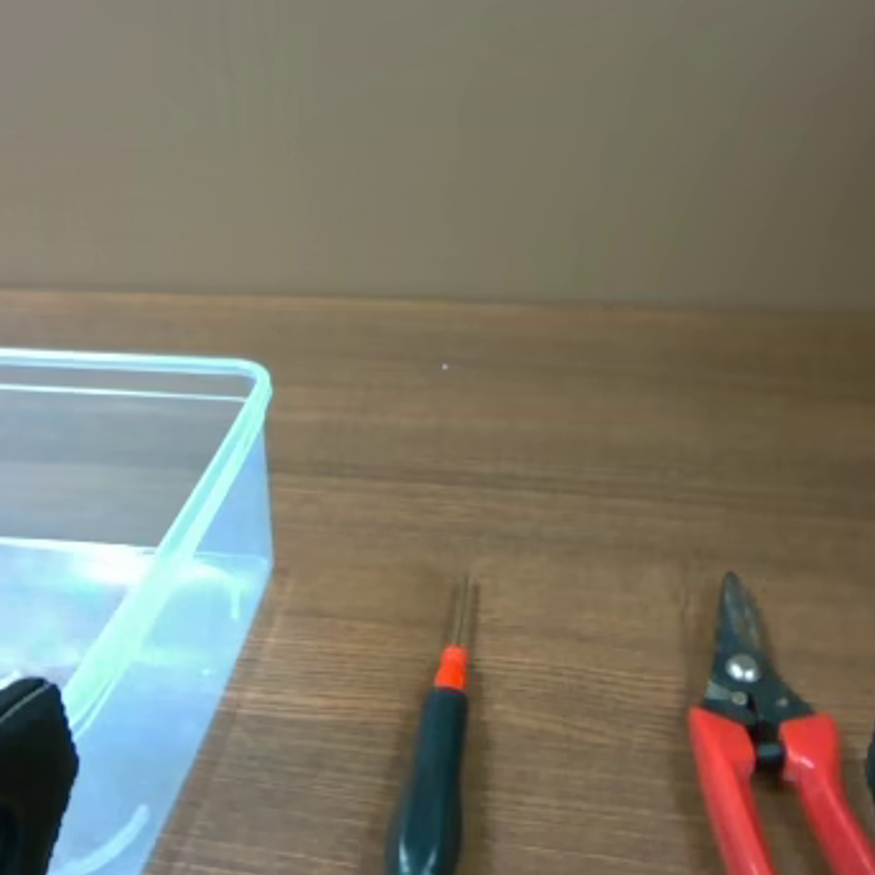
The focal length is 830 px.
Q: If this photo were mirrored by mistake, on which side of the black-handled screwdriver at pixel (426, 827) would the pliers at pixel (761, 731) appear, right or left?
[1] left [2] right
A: [1] left
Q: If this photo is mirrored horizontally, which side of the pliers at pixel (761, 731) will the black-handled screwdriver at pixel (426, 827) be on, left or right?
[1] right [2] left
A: [1] right
